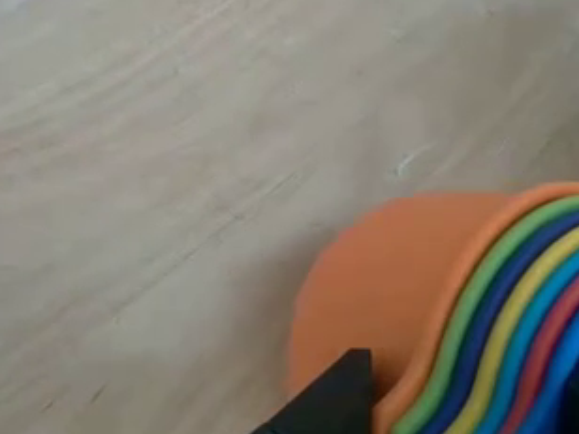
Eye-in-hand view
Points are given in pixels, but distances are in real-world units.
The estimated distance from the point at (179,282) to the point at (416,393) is 7.7 cm.
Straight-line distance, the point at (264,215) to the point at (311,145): 2.5 cm.
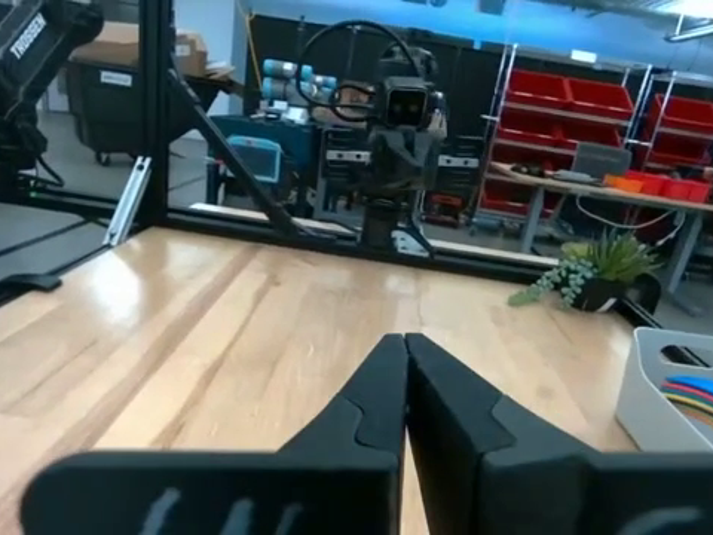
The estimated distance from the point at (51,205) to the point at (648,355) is 84.2 cm.
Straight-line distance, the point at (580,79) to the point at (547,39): 42.2 cm.
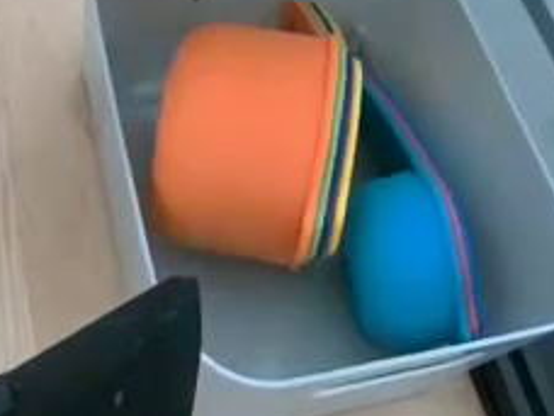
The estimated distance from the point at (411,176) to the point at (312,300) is 6.4 cm.
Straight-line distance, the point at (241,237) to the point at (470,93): 10.6 cm.
